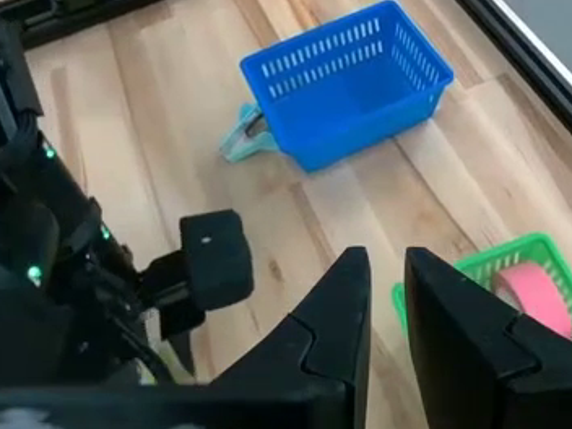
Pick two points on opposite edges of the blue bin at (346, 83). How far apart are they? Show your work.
Actual span ≈ 12.0 cm
Edges: (325, 24), (379, 141)
Span in pixels = sqrt((379 - 325)^2 + (141 - 24)^2) = 129 px
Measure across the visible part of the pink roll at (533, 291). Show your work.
Actual span ≈ 4.6 cm
Edges: (501, 271), (567, 312)
Span in pixels = sqrt((567 - 501)^2 + (312 - 271)^2) = 78 px
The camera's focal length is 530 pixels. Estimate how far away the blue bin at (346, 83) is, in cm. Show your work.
Distance from the camera = focal length * actual span / span in pixels = 530 * 12.0 / 129 = 49.3 cm
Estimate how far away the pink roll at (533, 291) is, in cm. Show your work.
Distance from the camera = focal length * actual span / span in pixels = 530 * 4.6 / 78 = 31.3 cm
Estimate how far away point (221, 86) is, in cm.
52.8
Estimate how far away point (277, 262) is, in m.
0.426
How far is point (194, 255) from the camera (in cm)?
29.7
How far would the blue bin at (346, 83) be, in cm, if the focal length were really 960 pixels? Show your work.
Distance from the camera = focal length * actual span / span in pixels = 960 * 12.0 / 129 = 89.3 cm
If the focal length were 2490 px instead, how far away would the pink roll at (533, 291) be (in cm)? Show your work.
Distance from the camera = focal length * actual span / span in pixels = 2490 * 4.6 / 78 = 146.8 cm
